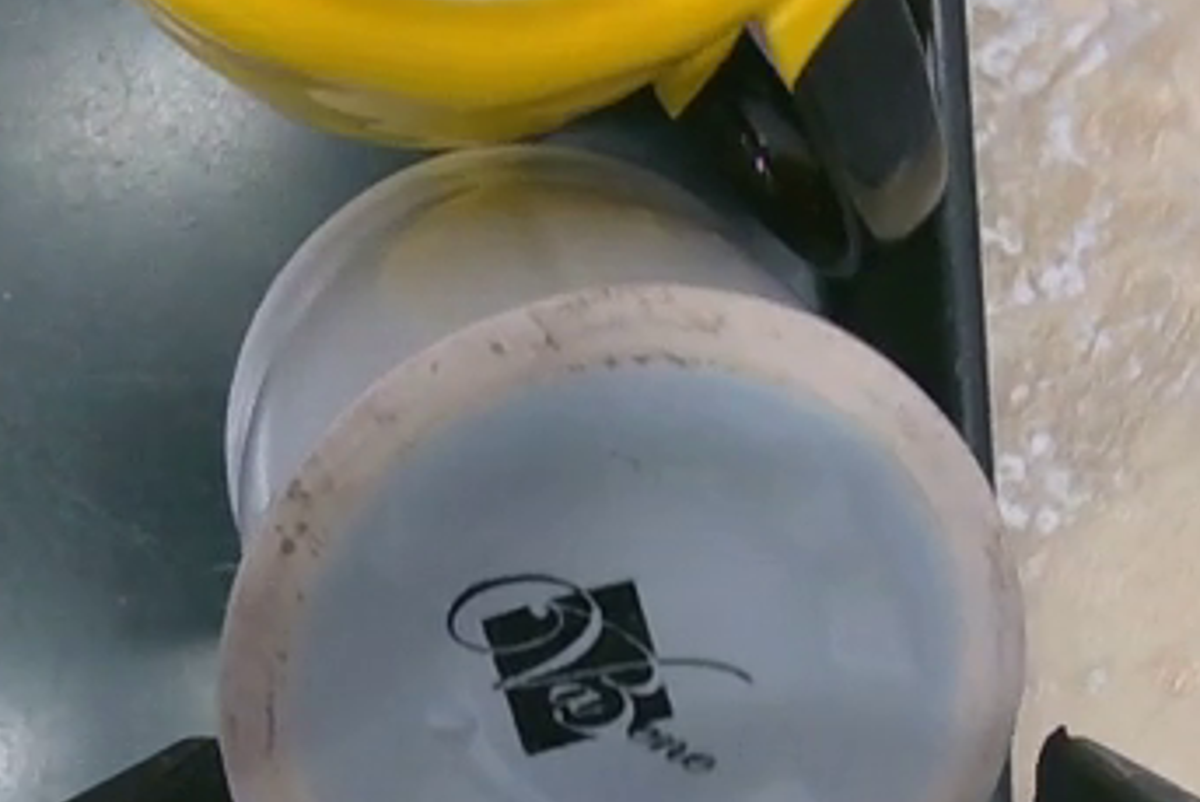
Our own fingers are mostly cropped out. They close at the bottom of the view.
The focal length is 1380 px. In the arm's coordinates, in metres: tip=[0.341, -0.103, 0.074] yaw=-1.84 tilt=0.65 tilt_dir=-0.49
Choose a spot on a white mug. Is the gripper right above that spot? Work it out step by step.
White mug: at (624, 632)
Spot straight below the gripper: (633, 768)
Error right in the picture ≈ -0.005 m
Error up in the picture ≈ 0.022 m
Picture right, in the arm's axes = (cos(yaw), sin(yaw)) = (cos(-1.84), sin(-1.84)) = (-0.266, -0.964)
Picture up, in the arm's axes = (-sin(yaw), cos(yaw)) = (0.964, -0.266)
Move = error right × picture right + error up × picture up = -0.005 × (-0.266, -0.964) + 0.022 × (0.964, -0.266) = (0.023, -0.001) m
Goal = tip + move = (0.341, -0.103) + (0.023, -0.001) = (0.364, -0.104) m
Length of the move = √(0.023² + (-0.001)²) = 0.023 m
Lined up (within 0.02 m)? 0.023 ≥ 0.02, so no
